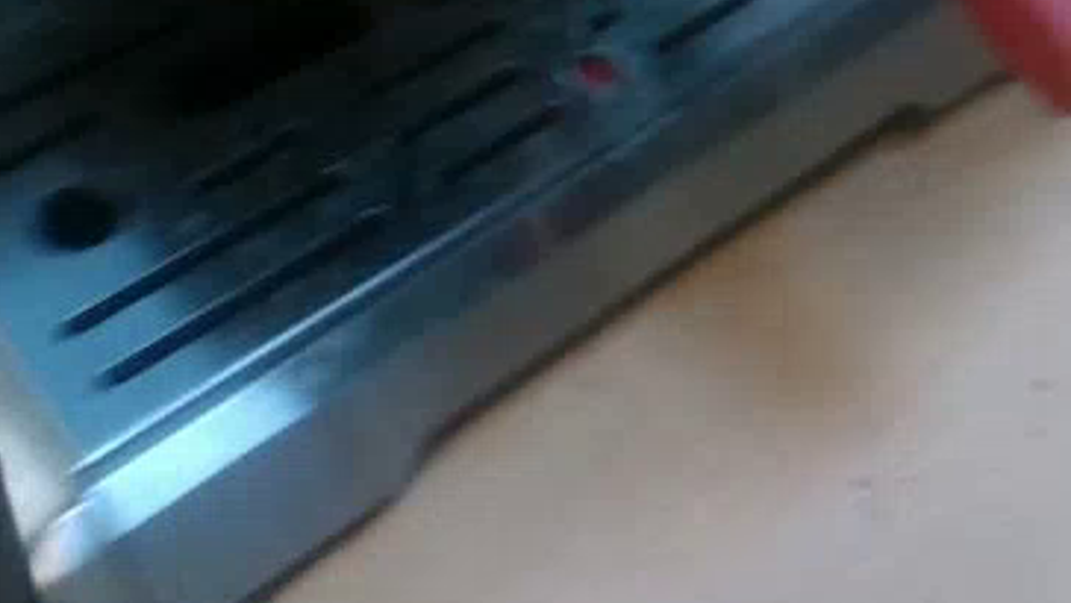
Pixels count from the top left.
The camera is 36.1 cm above the tabletop.
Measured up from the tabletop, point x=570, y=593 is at 0.0 cm.
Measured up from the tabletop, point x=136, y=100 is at 5.7 cm.
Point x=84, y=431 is 5.7 cm above the tabletop.
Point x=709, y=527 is 0.0 cm above the tabletop.
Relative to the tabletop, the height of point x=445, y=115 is 5.6 cm.
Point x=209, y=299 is 5.7 cm above the tabletop.
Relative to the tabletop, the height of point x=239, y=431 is 5.4 cm.
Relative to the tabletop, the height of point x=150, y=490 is 5.4 cm.
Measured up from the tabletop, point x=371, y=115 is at 5.6 cm.
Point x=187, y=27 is 5.7 cm above the tabletop.
